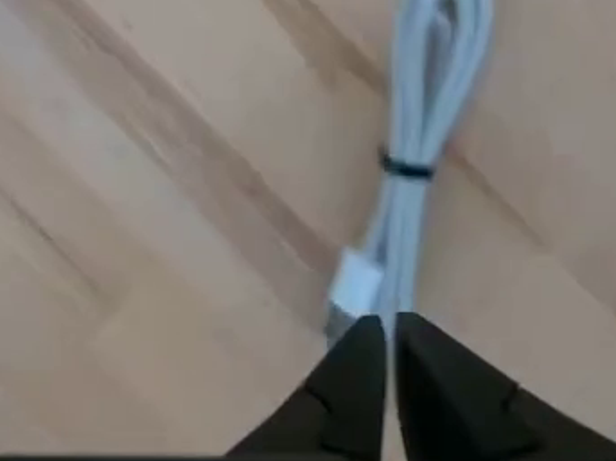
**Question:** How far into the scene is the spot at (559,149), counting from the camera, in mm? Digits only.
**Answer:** 157

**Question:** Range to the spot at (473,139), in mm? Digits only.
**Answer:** 162

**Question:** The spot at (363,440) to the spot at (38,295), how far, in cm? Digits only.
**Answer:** 18.6

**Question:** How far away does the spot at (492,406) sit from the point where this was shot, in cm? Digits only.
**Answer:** 6.8

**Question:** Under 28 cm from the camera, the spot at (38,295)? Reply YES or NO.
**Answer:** YES

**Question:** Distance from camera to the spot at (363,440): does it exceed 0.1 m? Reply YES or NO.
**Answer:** NO

